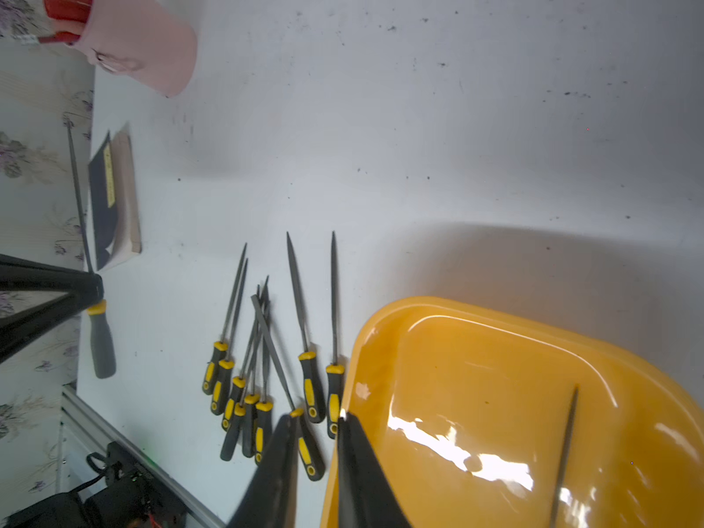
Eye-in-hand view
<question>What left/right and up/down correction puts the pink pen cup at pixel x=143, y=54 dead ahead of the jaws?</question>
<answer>Left 7.9 in; up 5.4 in</answer>
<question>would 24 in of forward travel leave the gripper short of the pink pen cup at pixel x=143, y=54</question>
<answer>No</answer>
